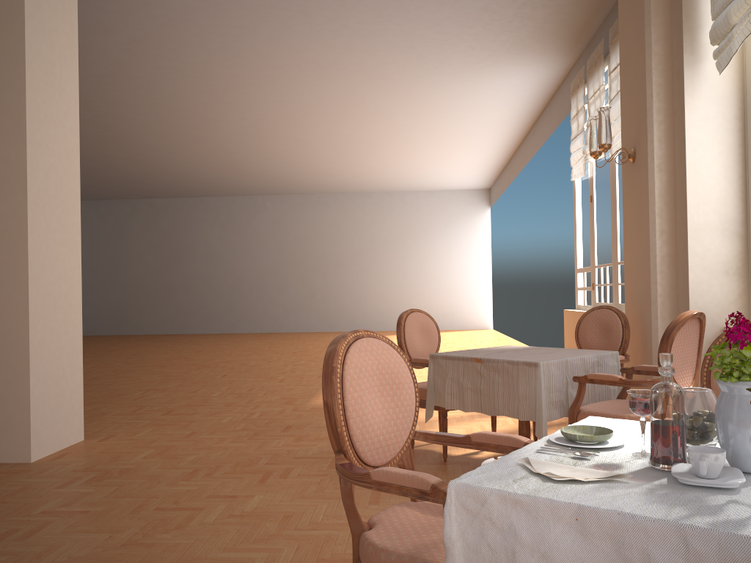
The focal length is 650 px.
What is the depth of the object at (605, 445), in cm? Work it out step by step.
Opposite edges: (547, 436), (623, 445)
Real size ≈ 17.7 cm
Size in pixels = √((623 - 547)² + (445 - 436)²) = 77 px
Depth = focal length × real size / size in pixels = 650 × 17.7 / 77 = 149.4 cm
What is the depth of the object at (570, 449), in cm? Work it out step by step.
Opposite edges: (537, 449), (595, 453)
Real size ≈ 12.7 cm
Size in pixels = √((595 - 537)² + (453 - 449)²) = 58 px
Depth = focal length × real size / size in pixels = 650 × 12.7 / 58 = 142.3 cm
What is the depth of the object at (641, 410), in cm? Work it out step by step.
Opposite edges: (643, 389), (641, 457)
Real size ≈ 14.4 cm
Size in pixels = √((643 - 641)² + (457 - 389)²) = 68 px
Depth = focal length × real size / size in pixels = 650 × 14.4 / 68 = 137.6 cm
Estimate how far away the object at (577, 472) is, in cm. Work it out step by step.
Opposite edges: (519, 460), (622, 475)
Real size ≈ 19.7 cm
Size in pixels = √((622 - 519)² + (475 - 460)²) = 104 px
Depth = focal length × real size / size in pixels = 650 × 19.7 / 104 = 123.1 cm
